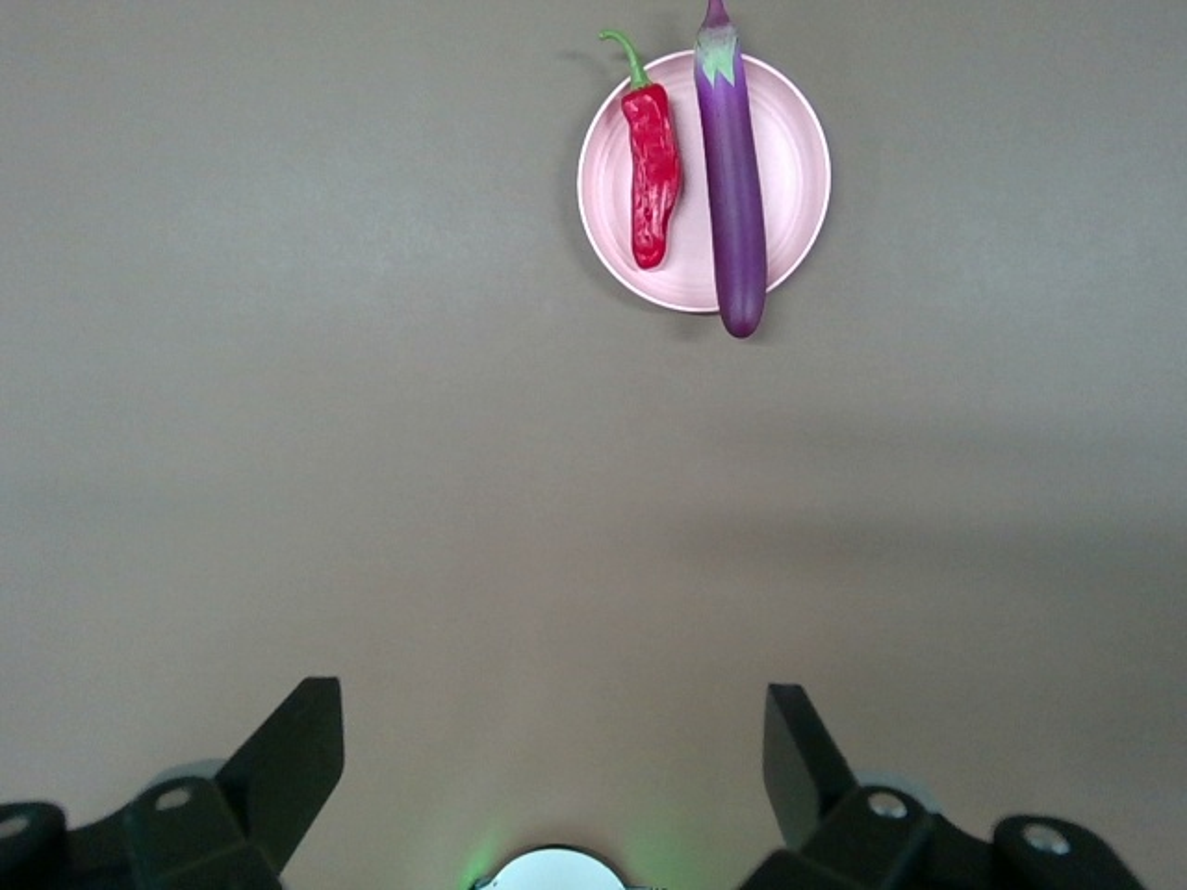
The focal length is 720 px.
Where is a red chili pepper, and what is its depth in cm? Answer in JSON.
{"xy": [644, 102], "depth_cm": 54.0}
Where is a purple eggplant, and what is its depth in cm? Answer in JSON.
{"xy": [735, 193], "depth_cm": 53.2}
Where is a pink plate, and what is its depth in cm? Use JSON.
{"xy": [789, 138], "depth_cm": 57.0}
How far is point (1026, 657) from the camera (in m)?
0.654
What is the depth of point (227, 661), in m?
0.684
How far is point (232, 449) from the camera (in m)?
0.644
